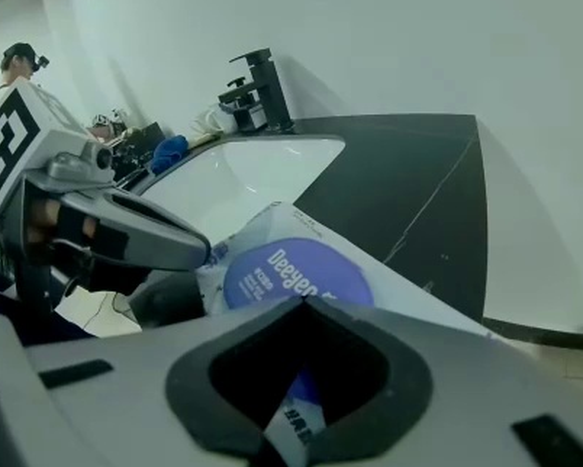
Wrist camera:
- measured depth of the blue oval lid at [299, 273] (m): 0.13
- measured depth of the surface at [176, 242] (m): 0.13
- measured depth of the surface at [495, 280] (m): 0.45
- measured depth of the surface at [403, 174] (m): 0.21
